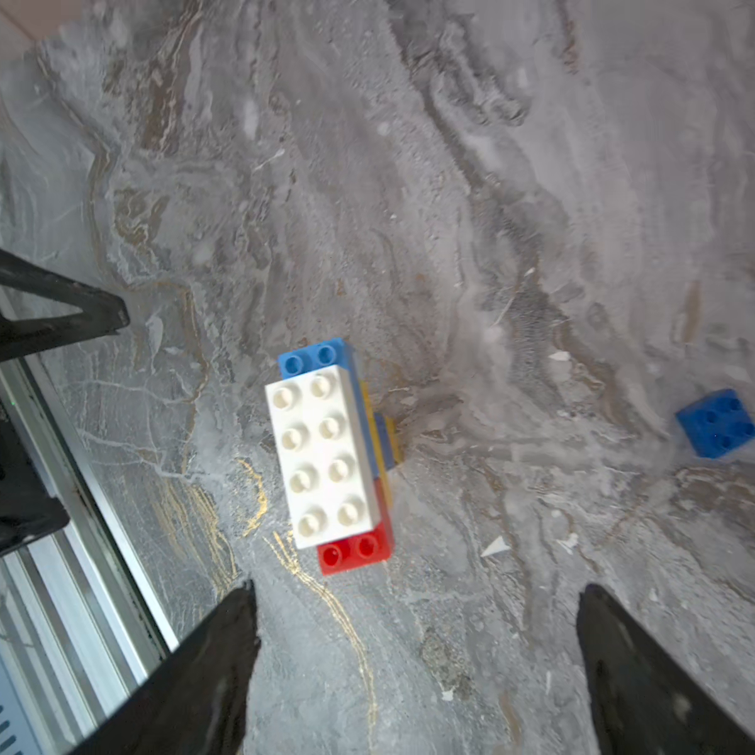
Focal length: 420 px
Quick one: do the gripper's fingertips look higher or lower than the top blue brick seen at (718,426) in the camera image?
Lower

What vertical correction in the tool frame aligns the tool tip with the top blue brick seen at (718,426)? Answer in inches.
Down by 2.4 in

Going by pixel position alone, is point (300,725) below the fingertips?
Yes

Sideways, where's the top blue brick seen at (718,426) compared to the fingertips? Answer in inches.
Right by 7.5 in

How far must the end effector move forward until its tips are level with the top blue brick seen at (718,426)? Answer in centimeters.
16.6 cm

